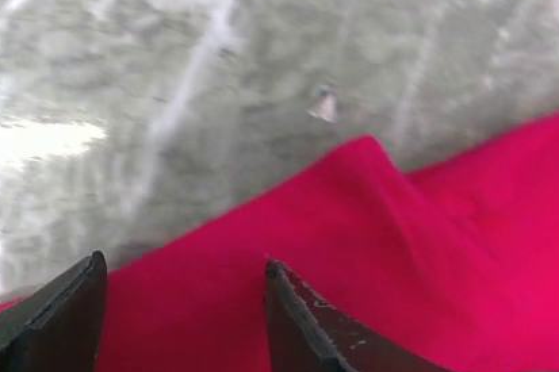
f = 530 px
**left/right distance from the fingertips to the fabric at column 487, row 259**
right by 9.7cm

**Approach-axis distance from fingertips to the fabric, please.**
approx. 1.5cm

